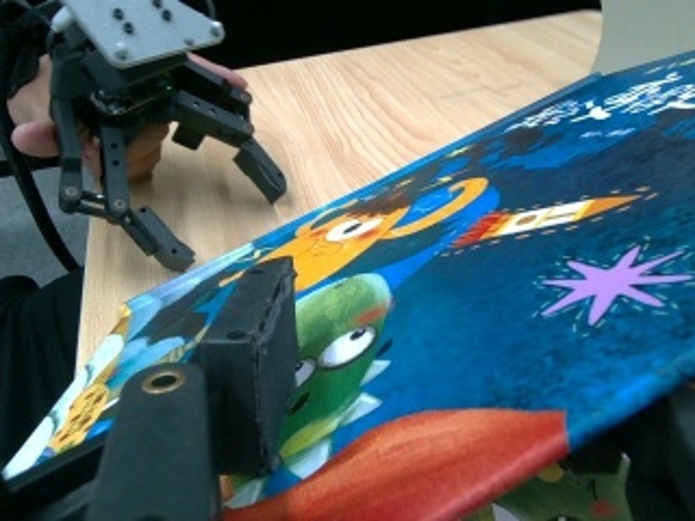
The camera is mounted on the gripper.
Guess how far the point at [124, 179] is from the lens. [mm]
About 254 millimetres
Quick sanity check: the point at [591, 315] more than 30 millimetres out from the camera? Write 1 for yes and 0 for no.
1
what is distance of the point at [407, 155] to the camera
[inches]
About 14.1 inches
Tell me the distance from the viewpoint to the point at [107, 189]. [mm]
About 247 millimetres
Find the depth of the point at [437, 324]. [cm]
About 9.1 centimetres
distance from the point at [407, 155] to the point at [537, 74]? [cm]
About 20.0 centimetres
